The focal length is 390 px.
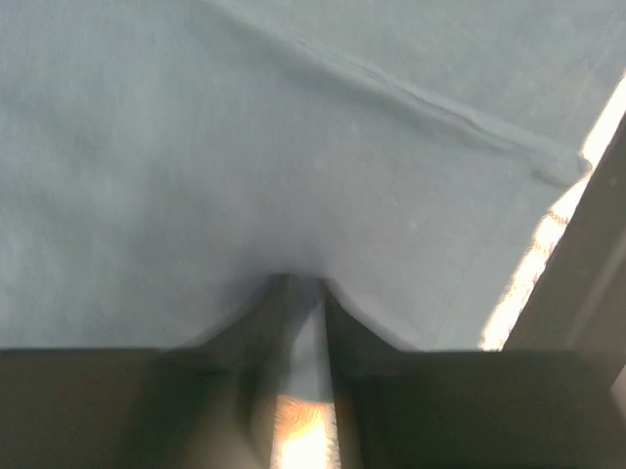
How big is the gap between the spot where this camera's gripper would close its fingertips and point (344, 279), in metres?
0.02

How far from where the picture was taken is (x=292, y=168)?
5.56 inches

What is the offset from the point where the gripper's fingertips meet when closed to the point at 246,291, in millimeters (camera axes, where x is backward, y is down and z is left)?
(-1, 3, 22)

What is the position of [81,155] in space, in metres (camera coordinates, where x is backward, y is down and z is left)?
(-0.118, -0.026, 0.069)

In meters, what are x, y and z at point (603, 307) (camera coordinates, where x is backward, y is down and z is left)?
(-0.235, 0.043, -0.185)

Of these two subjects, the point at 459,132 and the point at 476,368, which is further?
the point at 459,132

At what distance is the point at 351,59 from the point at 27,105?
0.338 feet

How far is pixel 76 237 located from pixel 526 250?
20.2cm

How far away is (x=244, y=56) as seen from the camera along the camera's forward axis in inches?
4.88

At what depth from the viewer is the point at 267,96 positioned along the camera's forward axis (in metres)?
0.13

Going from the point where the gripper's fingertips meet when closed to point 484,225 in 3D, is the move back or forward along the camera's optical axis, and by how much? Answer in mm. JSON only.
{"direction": "forward", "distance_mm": 32}

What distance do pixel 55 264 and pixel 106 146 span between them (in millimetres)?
43

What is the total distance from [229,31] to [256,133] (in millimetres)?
32

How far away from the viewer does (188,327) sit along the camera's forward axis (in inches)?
5.80

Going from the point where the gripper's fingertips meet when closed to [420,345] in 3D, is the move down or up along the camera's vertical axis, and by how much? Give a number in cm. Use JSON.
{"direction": "down", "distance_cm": 3.6}

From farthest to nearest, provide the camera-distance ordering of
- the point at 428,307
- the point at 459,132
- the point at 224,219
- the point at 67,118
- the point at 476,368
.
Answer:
the point at 428,307 > the point at 459,132 > the point at 224,219 > the point at 67,118 > the point at 476,368

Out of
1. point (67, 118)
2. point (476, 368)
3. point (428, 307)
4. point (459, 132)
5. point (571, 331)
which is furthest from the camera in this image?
point (571, 331)

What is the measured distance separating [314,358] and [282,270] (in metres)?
0.05

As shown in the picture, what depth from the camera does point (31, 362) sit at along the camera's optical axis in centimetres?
3.3

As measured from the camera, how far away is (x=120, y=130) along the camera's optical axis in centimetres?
11.9

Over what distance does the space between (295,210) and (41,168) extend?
0.08 meters

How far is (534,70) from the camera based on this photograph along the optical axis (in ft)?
0.54

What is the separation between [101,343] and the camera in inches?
5.44

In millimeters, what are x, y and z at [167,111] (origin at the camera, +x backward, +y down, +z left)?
(-122, -40, 44)

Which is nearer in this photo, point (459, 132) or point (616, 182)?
point (459, 132)

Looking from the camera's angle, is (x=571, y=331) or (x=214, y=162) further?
(x=571, y=331)

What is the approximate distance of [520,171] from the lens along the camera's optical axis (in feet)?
0.58
